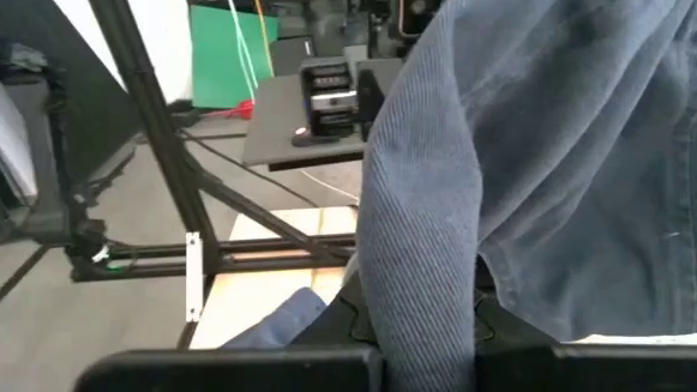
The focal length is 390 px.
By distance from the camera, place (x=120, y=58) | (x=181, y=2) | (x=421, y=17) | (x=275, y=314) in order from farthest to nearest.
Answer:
1. (x=181, y=2)
2. (x=275, y=314)
3. (x=120, y=58)
4. (x=421, y=17)

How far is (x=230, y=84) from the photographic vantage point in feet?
11.490

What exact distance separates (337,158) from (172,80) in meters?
2.918

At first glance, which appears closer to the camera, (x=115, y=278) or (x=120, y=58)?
(x=120, y=58)

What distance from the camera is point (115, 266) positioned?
0.789m

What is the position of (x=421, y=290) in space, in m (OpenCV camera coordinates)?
(0.013, 0.016, 0.066)

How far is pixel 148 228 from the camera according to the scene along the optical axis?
2.353m

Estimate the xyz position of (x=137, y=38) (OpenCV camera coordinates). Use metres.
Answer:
(-0.272, -0.203, 0.512)

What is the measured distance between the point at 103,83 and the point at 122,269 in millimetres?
2721

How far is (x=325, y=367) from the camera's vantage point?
3.5 cm

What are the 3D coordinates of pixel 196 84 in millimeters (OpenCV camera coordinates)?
(-1347, -990, 3505)

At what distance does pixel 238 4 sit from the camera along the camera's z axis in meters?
3.467

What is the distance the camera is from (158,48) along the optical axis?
3.188 metres

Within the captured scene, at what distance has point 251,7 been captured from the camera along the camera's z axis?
3503 millimetres

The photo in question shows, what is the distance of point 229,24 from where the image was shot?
10.779ft

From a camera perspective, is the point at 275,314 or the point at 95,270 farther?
the point at 95,270

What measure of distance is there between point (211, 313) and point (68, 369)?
4.569 feet

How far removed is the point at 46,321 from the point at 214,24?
8.200ft

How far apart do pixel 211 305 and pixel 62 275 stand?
189.2 cm

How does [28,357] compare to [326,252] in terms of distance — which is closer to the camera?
[326,252]

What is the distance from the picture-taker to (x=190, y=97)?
358.0 cm

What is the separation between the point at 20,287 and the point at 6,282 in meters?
0.107

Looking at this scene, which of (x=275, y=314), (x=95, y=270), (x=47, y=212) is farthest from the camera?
(x=95, y=270)
